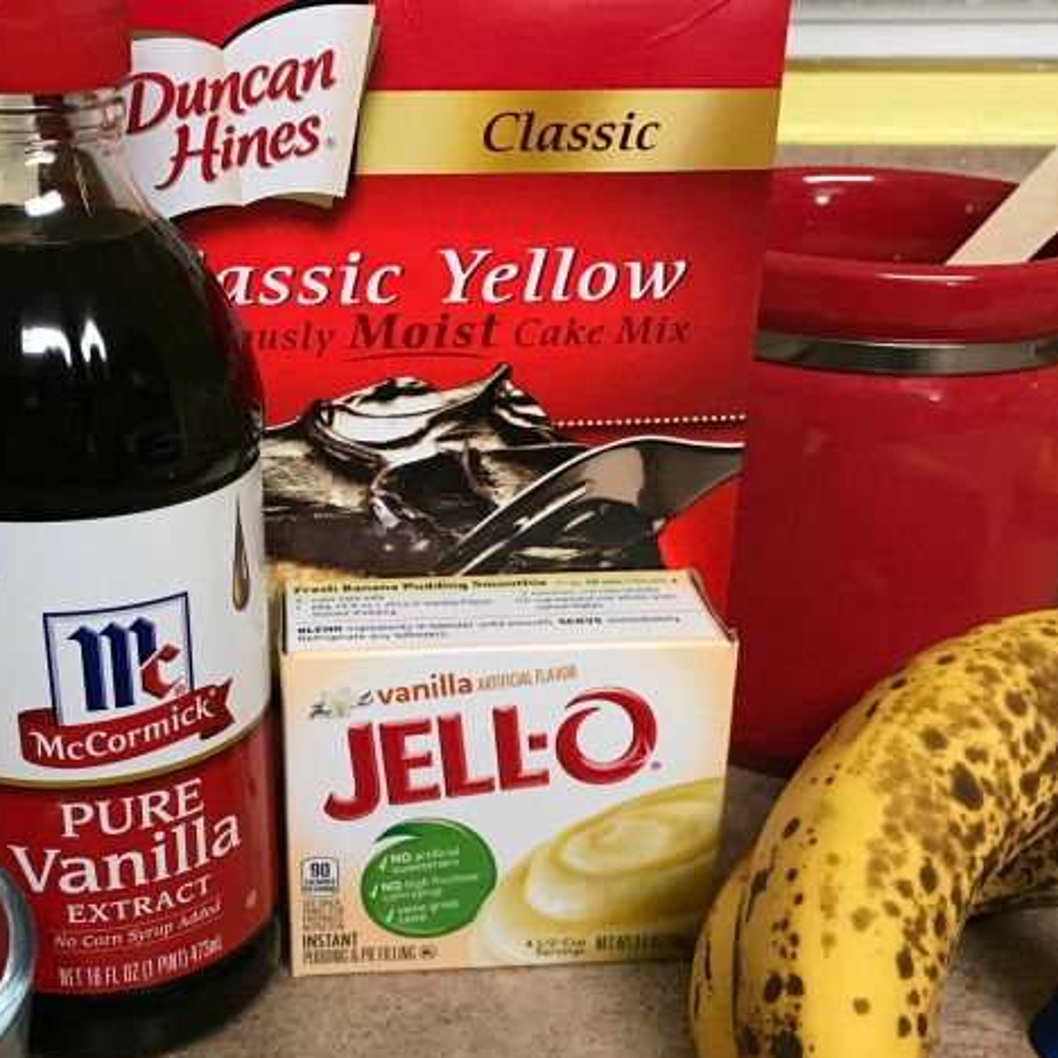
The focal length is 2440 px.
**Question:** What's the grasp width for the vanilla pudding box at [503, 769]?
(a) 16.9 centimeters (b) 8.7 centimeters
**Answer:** b

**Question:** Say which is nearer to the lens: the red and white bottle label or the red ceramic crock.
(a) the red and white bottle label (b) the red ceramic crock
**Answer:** a

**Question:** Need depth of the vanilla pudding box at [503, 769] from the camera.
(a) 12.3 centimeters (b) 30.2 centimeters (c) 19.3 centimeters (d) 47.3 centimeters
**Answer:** d

